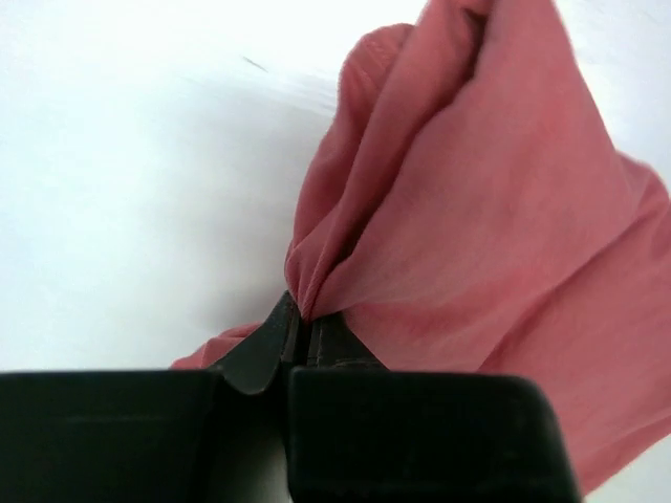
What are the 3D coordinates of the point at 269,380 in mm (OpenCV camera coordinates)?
(-10, 22, 71)

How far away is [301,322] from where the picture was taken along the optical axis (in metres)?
0.11

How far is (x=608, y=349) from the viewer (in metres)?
0.21

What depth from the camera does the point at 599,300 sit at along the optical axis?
0.20m

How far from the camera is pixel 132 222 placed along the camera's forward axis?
0.26 metres

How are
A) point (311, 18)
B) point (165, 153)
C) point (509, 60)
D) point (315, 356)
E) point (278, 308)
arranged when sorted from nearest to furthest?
1. point (315, 356)
2. point (278, 308)
3. point (509, 60)
4. point (311, 18)
5. point (165, 153)

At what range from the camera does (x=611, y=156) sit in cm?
18.0

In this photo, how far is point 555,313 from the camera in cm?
19.9

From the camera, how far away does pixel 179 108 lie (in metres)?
0.23

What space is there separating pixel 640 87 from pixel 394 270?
0.17 metres

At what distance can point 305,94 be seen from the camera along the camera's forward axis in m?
0.22

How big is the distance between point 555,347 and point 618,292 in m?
0.04

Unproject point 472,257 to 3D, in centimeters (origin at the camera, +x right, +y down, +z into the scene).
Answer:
(5.7, 0.1, 16.2)

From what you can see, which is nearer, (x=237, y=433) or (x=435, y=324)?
(x=237, y=433)

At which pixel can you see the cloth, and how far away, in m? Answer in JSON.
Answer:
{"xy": [494, 240], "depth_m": 0.166}

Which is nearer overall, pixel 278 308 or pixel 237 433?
pixel 237 433

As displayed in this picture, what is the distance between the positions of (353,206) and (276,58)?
0.12m

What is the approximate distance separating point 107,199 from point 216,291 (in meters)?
0.09
